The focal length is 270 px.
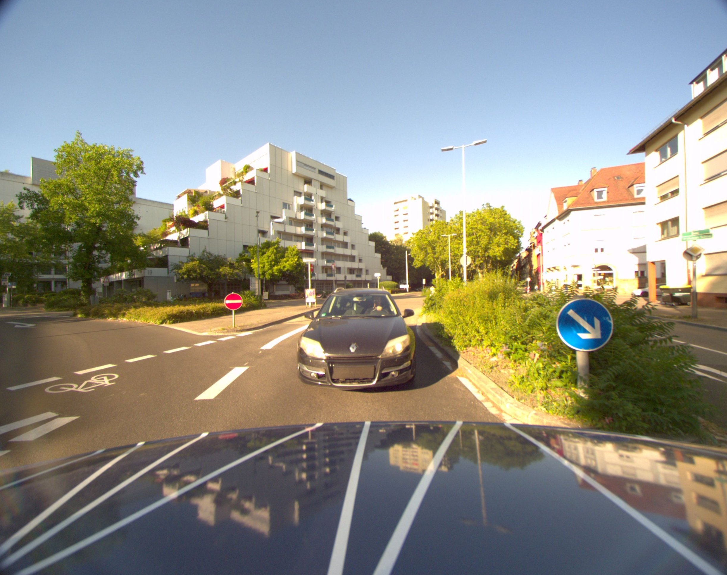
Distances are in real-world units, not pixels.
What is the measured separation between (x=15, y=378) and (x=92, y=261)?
3042 cm

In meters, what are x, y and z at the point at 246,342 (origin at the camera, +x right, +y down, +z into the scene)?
(-3.45, 1.63, 8.08)

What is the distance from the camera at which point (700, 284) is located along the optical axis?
53.0 ft

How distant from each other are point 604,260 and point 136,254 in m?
55.9

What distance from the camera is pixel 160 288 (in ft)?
112

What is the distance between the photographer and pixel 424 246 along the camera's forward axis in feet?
163

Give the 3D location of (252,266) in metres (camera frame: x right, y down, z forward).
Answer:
(-14.74, -2.80, 36.43)

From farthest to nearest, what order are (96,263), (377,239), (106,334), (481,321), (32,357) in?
(377,239) → (96,263) → (106,334) → (32,357) → (481,321)

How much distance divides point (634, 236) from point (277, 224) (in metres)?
50.4

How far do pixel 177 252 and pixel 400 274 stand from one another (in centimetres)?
5284

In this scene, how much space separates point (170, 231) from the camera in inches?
1654

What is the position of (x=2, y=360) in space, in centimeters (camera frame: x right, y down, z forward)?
(-911, 183, 701)

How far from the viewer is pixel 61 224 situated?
2485 cm

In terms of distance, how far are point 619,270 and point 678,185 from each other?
20.7m

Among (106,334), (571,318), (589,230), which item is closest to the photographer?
(571,318)

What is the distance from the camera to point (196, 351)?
716 centimetres

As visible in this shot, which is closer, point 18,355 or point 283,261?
point 18,355

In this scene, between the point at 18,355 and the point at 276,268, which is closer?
the point at 18,355

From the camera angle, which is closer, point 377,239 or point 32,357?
point 32,357

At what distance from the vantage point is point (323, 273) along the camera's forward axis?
53405 millimetres

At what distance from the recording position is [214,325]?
1188cm

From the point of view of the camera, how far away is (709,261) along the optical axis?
15.6 metres

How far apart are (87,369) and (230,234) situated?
3847cm
